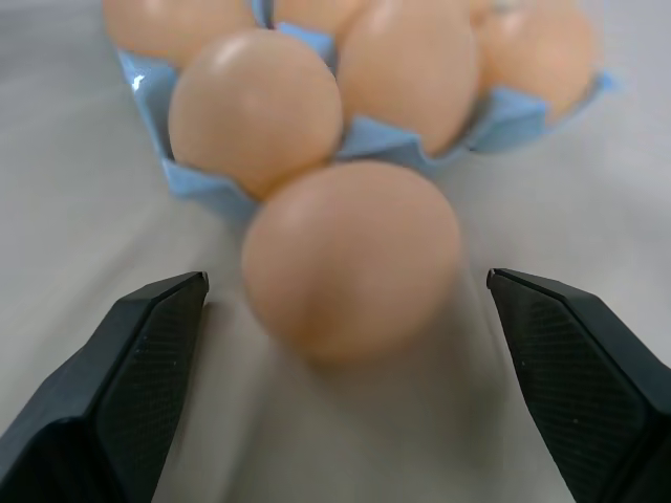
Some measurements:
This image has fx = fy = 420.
measured depth of the spot at pixel x=271, y=241:
8 cm
the spot at pixel x=410, y=27 camera distance:
10 cm
measured depth of the spot at pixel x=497, y=407:
9 cm
the spot at pixel x=354, y=484 depth from viewpoint:
8 cm
depth to the spot at pixel x=350, y=438:
9 cm
